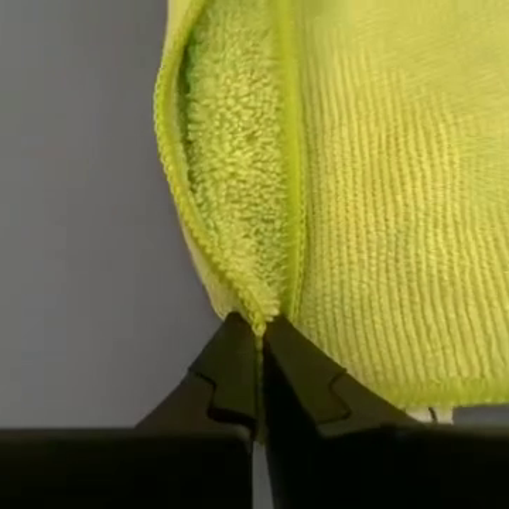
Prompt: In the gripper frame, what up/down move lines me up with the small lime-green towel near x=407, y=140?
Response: Shift 4.3 cm up.

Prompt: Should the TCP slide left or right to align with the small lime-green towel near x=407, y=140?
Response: Should be right.

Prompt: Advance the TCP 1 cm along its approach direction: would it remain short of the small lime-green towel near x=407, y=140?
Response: Yes.

